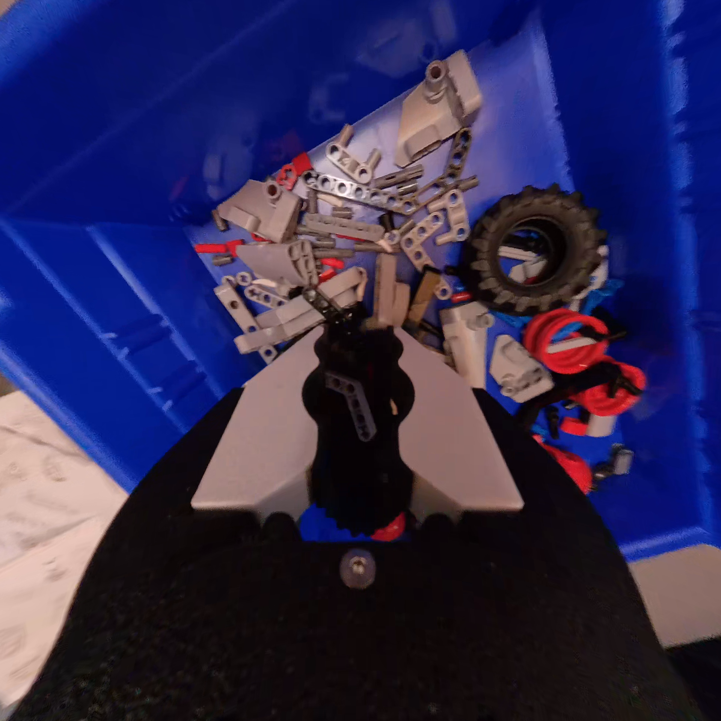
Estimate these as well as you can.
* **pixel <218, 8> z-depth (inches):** 2.5
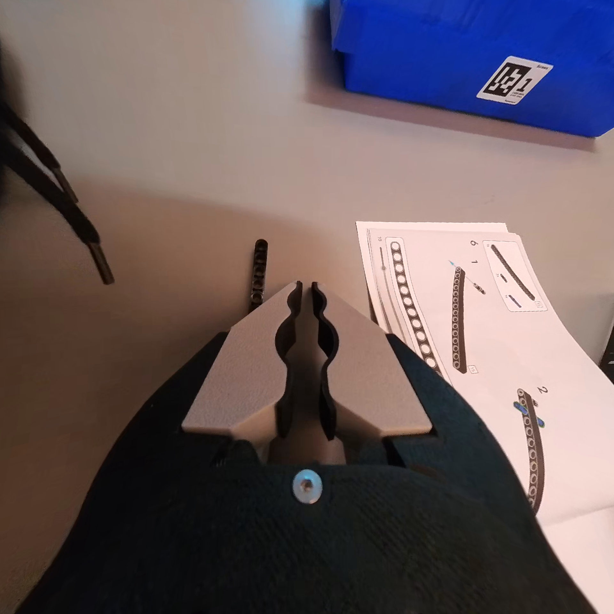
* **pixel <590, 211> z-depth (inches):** 8.9
